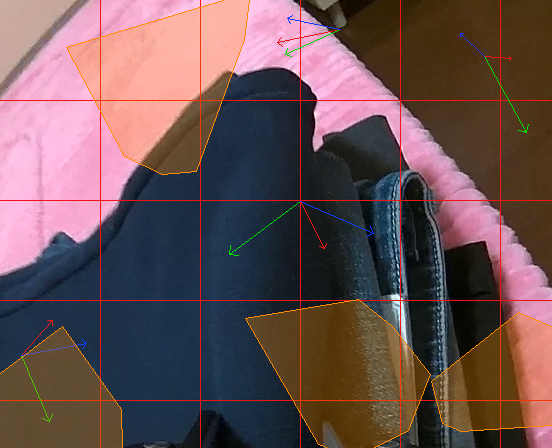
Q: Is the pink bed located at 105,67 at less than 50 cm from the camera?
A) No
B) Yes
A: A
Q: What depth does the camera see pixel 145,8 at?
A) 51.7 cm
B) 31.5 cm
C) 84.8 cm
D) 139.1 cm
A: C
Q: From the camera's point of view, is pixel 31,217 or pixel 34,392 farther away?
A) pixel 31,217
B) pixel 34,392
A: A
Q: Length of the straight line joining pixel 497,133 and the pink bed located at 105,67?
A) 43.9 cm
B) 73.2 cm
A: B
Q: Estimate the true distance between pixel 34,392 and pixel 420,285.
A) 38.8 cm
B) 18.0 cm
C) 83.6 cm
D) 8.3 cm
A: B
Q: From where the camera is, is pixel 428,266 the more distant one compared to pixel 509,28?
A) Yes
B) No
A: B
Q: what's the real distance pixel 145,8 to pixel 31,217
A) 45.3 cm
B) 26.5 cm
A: A
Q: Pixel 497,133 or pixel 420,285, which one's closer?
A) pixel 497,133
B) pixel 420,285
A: B
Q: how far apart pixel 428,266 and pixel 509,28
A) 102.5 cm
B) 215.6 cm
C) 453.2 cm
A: A
